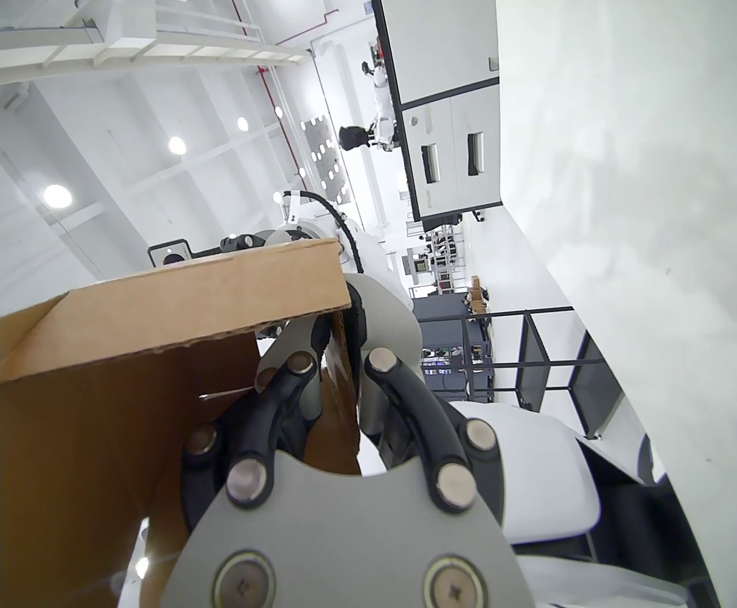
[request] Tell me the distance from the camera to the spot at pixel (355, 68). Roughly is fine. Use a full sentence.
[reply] In this image, the depth of the spot at pixel (355, 68) is roughly 20ft.
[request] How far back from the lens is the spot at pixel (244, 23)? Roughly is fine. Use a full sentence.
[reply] The z-distance from the camera to the spot at pixel (244, 23) is 17ft.
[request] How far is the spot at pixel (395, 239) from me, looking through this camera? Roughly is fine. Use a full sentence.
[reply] By my estimate, the spot at pixel (395, 239) is 26ft from the camera.
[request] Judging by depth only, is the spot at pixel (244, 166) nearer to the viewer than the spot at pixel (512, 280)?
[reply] no
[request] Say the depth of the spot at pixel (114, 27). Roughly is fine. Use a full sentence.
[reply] The distance from the camera to the spot at pixel (114, 27) is 10ft.
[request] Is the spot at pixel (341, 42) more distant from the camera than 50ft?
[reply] no
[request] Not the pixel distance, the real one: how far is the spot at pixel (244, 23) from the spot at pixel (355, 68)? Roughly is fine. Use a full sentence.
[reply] The spot at pixel (355, 68) lies at a distance from the spot at pixel (244, 23) of about 8ft.
